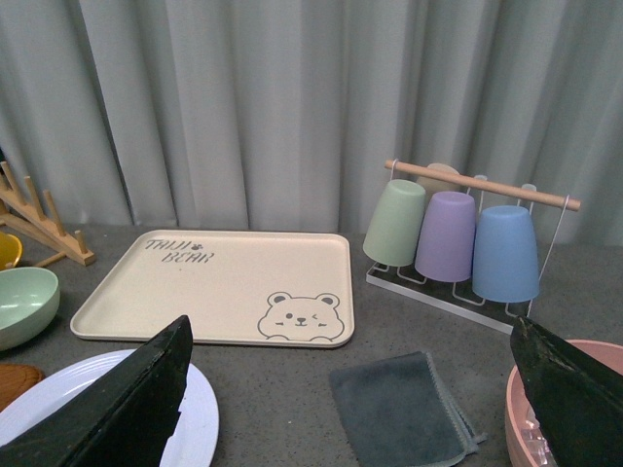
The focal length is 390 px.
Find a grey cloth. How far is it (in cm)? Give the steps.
Location: (401, 417)
Endpoints: (345, 428), (455, 404)
Apparent span = √((455 - 345)² + (428 - 404)²) = 113 px
True span ≈ 11.9 cm
Depth = focal length · true span / apparent span = 390 · 11.9 / 113 = 41.1 cm
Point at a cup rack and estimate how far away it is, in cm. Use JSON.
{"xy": [403, 281], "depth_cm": 59.5}
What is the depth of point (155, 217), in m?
0.76
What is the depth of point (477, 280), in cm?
49.4
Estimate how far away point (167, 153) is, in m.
0.70
